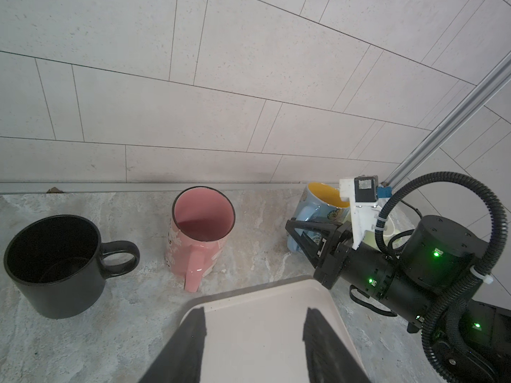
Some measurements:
What distance separates the beige tray @ <257, 343> from the camera? Report lengths in m. Use a full sentence. Answer: The estimated depth of the beige tray @ <257, 343> from the camera is 0.343 m.
Tell me how much farther the gripper must advance to line up with the black mug @ <52, 263>. Report lengths in m. Use a full sentence. Answer: Looking down the gripper's axis, the fingertips are behind the black mug @ <52, 263> by 0.168 m.
To center the gripper's aim on the beige tray @ <257, 343>, which vertical direction in the camera picture? Use a full sentence. Answer: As shown by the wrist cam, the gripper reaches the beige tray @ <257, 343> in aim by moving down.
How much do the fingers need to go left or right to get in line with the black mug @ <52, 263>? Report lengths in m. Use a full sentence. Answer: The horizontal offset in the image from the tool tip to the black mug @ <52, 263> is 0.262 m to the left.
